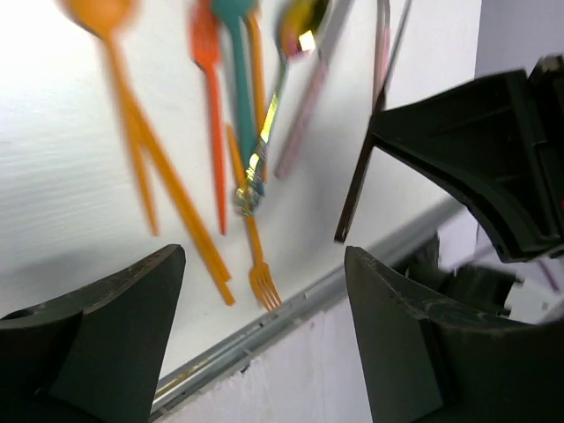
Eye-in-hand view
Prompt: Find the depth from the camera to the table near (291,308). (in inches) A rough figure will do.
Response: approx. 15 in

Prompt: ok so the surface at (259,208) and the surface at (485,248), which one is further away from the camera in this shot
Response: the surface at (485,248)

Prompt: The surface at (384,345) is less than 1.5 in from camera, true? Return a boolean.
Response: false

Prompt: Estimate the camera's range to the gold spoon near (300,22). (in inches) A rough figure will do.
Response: approx. 11 in

